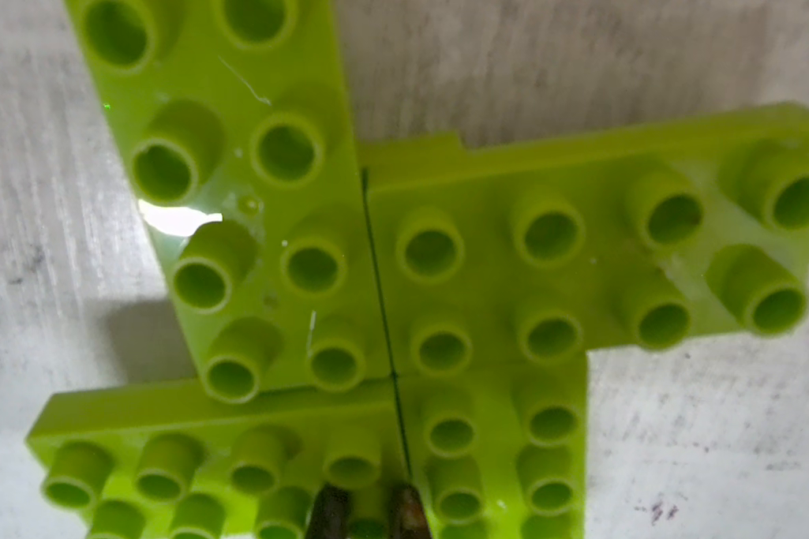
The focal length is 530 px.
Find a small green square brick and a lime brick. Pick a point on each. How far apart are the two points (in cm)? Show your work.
Small green square brick: at (548, 249), depth ≈ 7.5 cm
Lime brick: at (175, 466), depth ≈ 9.5 cm
Difference across the image ≈ 7.1 cm
Depth difference = 9.5 - 7.5 = 2.0 cm
Straight-line distance = √(difference across the image² + depth difference²) = √(7.1² + 2.0²) = 7.4 cm
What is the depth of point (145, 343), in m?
0.109
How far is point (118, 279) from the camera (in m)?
0.103
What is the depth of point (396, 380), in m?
0.090
